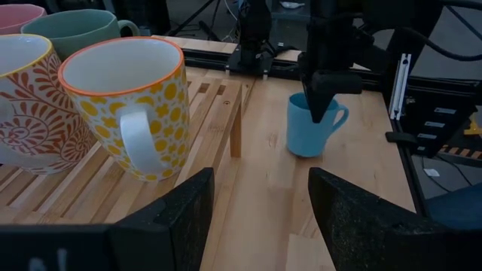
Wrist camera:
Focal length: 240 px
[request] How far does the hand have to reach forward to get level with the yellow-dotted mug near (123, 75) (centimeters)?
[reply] The yellow-dotted mug near (123, 75): 11.1 centimeters.
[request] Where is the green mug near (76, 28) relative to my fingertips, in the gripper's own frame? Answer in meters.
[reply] Shift 0.205 meters to the left, 0.078 meters up and 0.211 meters forward.
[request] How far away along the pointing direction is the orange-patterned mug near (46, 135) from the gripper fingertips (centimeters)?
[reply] Looks like 9.1 centimeters.
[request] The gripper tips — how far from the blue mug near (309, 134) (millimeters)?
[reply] Around 329 millimeters, I'd say.
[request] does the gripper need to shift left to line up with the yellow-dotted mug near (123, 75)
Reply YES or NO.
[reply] YES.
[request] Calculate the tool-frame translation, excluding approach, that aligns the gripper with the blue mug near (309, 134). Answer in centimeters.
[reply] To center the blue mug near (309, 134) on the tool axis, the gripper moves 10.3 centimeters to the right and 8.3 centimeters down.
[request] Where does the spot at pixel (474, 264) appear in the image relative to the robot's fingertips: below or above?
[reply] The spot at pixel (474, 264) appears below the robot's fingertips in the image.
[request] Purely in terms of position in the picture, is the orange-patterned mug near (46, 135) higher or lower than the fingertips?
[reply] In the picture, the orange-patterned mug near (46, 135) appears higher than the fingertips.
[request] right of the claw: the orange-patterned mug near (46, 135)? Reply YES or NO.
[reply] NO.
